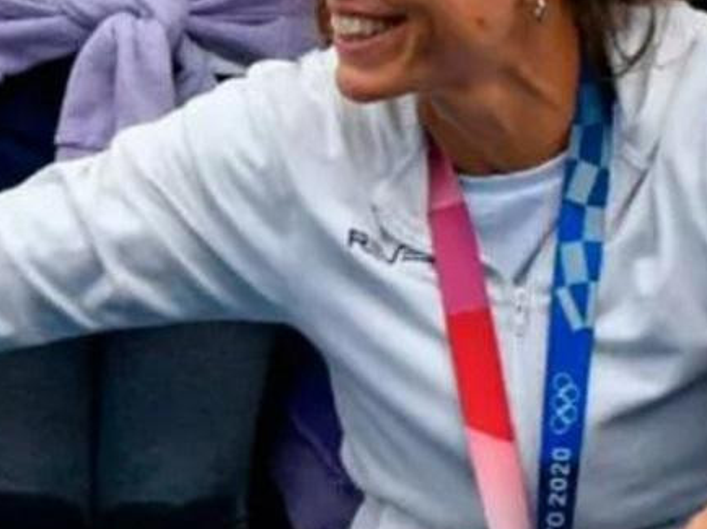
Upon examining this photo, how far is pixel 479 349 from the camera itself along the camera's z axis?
3108 mm

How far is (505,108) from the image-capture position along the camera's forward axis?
315cm

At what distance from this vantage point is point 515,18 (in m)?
3.15

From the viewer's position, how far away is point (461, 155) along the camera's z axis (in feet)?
10.4

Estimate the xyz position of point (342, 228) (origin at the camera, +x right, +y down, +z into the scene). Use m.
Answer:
(-0.01, -0.03, 3.16)

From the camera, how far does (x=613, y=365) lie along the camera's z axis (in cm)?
314

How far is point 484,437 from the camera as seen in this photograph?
3.08m

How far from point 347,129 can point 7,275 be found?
319 mm

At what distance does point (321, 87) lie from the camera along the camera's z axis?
3.21m

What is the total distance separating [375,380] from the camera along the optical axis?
320 centimetres

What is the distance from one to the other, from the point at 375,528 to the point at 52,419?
37cm

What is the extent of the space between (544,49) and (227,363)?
19.9 inches

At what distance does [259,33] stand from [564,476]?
67cm

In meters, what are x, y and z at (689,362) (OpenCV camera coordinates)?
(0.28, 0.08, 3.14)

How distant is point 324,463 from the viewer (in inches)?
141

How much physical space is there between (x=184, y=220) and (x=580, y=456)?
40 centimetres

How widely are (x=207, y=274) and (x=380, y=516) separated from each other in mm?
268

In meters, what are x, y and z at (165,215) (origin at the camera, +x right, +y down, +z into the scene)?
(-0.16, -0.04, 3.19)
